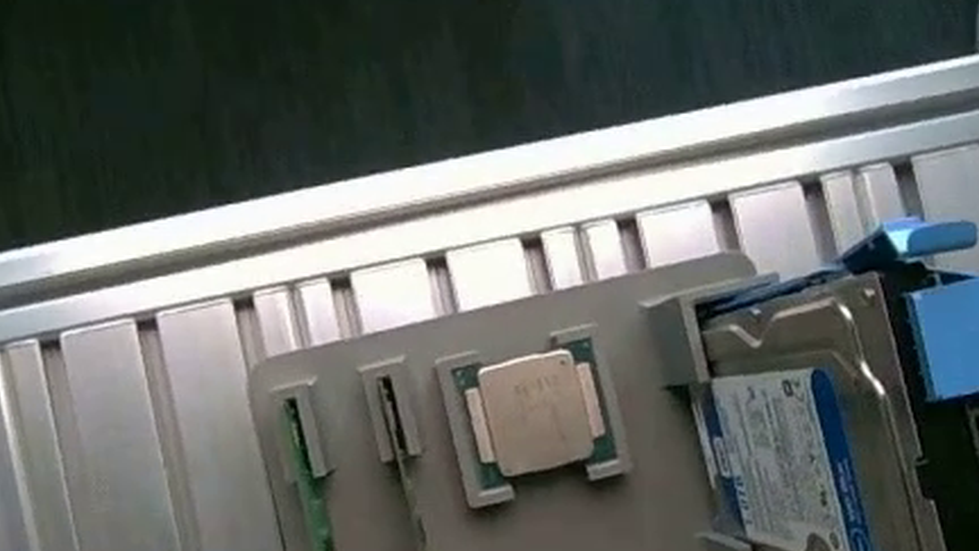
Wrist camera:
Starting your eye at the processor chip seen at (535, 413) in the image and moving it to the hard drive, does your gaze move left or right? right
Leaving out the nearer of the processor chip seen at (535, 413) and the hard drive to the camera, is the hard drive the one left? no
Is the claim 'the processor chip seen at (535, 413) is nearer the camera than the hard drive' false? yes
If the photo were rotated 90 degrees clockwise, would the hard drive appear below or above the processor chip seen at (535, 413)? below
